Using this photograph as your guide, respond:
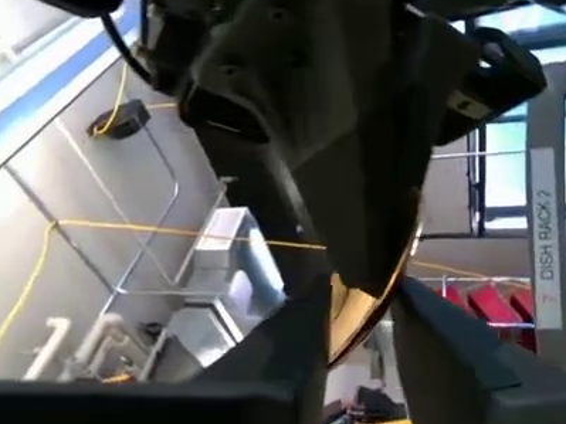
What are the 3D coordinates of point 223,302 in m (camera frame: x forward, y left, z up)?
(3.743, 0.470, -0.731)

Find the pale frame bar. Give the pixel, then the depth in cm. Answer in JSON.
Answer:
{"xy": [544, 246], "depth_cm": 23.5}

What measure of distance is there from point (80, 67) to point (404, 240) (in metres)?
1.854

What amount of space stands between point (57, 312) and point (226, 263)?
1.305 meters

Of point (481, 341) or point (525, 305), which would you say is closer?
point (481, 341)

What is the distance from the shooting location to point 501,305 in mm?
3352

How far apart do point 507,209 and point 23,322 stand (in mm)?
3365

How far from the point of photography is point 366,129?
113mm

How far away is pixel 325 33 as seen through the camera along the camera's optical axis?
0.116m

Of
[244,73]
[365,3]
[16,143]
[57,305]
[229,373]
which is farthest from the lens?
[57,305]

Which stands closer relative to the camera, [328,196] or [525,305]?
[328,196]

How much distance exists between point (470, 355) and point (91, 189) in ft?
10.863

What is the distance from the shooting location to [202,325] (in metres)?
3.873

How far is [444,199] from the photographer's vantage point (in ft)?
11.251

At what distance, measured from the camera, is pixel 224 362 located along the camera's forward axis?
0.064 m

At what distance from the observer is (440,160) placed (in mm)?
3219

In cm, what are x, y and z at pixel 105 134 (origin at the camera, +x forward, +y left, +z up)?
(301.3, 111.7, 49.5)

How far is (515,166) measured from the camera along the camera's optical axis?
3.125 metres
